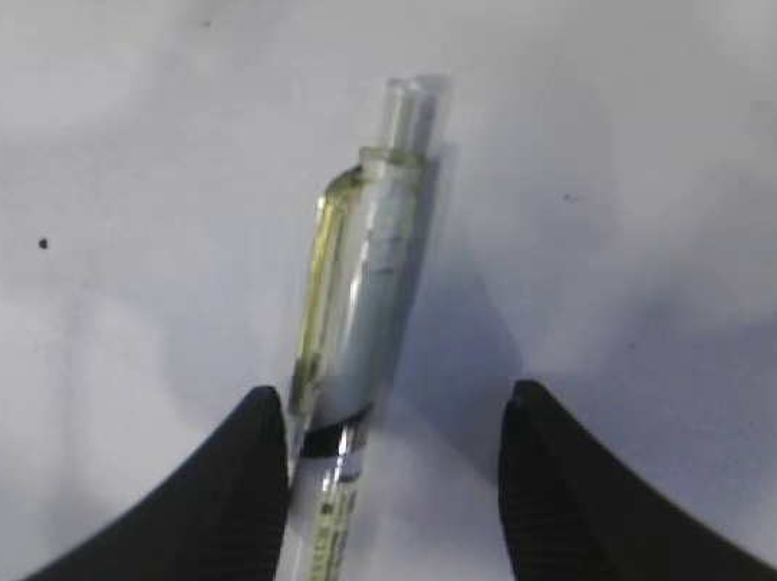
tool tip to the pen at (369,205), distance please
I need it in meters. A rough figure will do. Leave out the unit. 0.03
